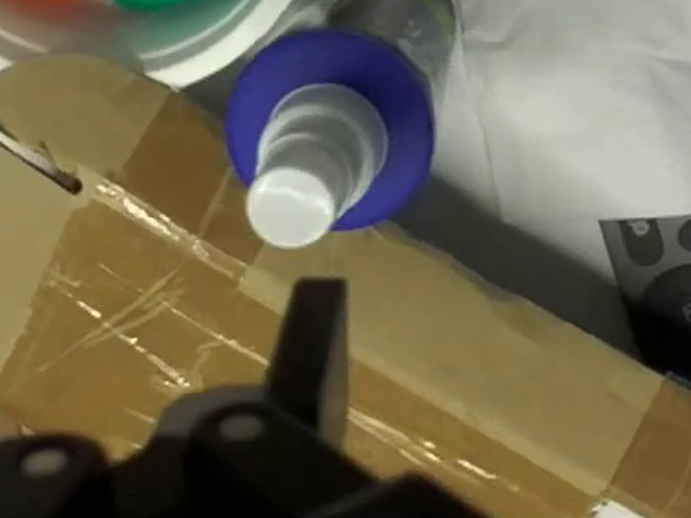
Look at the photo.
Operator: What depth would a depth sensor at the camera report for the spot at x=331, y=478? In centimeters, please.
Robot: 11 centimetres
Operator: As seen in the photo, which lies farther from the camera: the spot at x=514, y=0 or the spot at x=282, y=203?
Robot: The spot at x=514, y=0
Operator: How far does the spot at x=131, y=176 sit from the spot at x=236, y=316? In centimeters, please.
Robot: 6 centimetres
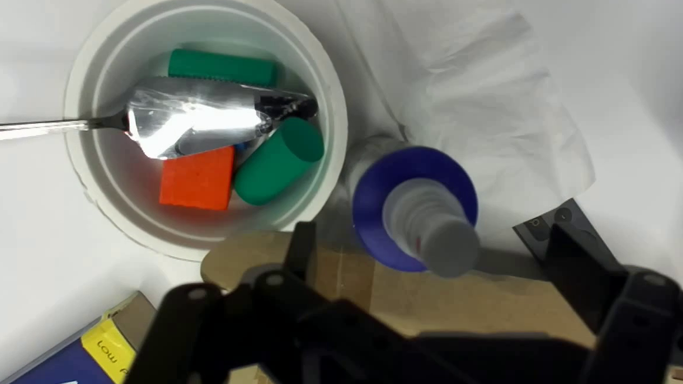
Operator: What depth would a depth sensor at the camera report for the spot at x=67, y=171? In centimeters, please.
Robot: 30 centimetres
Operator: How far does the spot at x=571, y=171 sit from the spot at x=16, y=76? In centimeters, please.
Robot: 38 centimetres
